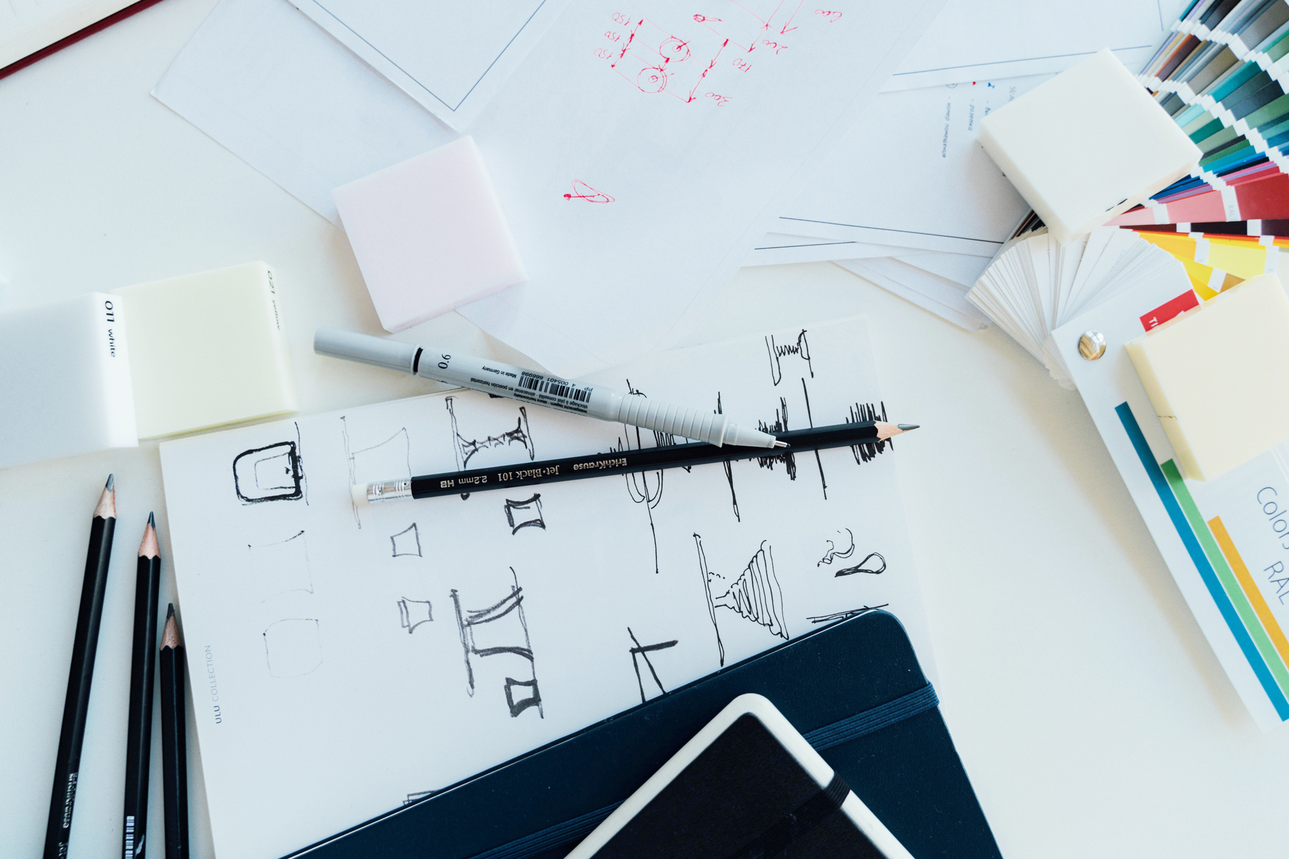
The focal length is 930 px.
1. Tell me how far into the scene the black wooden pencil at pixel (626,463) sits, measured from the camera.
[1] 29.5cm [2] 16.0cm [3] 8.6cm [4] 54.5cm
[1]
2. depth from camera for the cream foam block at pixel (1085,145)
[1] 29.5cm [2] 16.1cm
[1]
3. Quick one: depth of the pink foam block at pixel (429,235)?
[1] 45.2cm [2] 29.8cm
[2]
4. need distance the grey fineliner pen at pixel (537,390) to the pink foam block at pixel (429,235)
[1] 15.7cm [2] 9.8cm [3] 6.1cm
[3]
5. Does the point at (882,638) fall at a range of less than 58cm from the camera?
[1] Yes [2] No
[1]
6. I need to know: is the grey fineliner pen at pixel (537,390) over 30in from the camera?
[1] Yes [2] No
[2]
